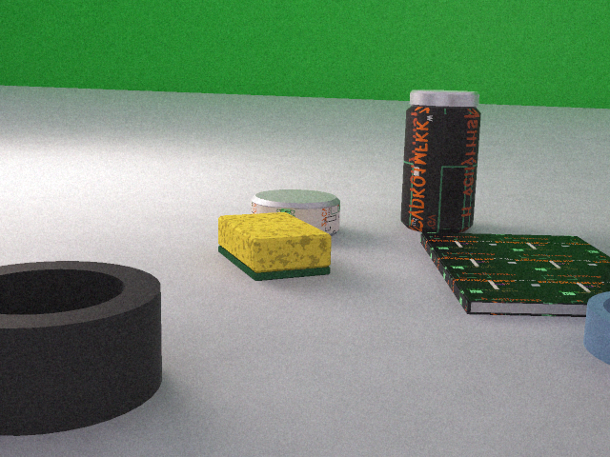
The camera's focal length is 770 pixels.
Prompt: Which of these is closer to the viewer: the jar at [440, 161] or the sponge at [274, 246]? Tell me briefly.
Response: Looks like the sponge.

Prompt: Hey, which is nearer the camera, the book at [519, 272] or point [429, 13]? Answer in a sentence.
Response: The book at [519, 272] sits closer.

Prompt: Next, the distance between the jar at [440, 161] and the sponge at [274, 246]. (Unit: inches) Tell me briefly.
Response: 9.1 inches

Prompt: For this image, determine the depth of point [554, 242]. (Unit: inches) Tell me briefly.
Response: Approximately 26.7 inches.

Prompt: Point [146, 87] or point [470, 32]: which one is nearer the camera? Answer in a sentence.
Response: Point [470, 32] is closer.

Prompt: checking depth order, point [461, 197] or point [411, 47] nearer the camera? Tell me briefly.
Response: Going with point [461, 197].

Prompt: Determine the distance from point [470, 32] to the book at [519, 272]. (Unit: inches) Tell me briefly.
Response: approx 124.4 inches

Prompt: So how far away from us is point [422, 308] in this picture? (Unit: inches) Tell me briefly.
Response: About 20.2 inches.

